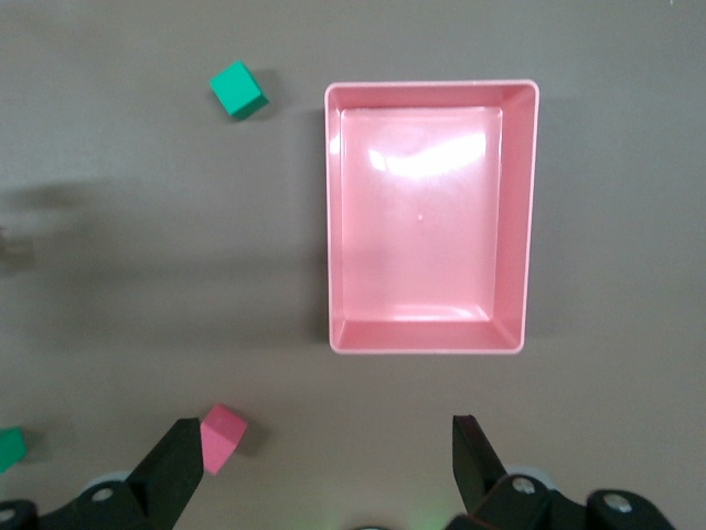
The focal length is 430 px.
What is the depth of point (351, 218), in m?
0.603
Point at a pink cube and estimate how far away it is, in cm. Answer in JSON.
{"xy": [222, 427], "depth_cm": 62.6}
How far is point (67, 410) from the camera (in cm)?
67.7
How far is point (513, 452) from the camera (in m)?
0.658
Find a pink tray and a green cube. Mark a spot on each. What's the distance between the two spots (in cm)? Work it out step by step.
Pink tray: pixel (430, 160), depth ≈ 58.2 cm
Green cube: pixel (241, 96), depth ≈ 53.1 cm
Gap in the image plane ≈ 25.5 cm
Depth gap = 58.2 - 53.1 = 5.1 cm
Straight-line distance = √(gap in the image plane² + depth gap²) = √(25.5² + 5.1²) = 26.0 cm
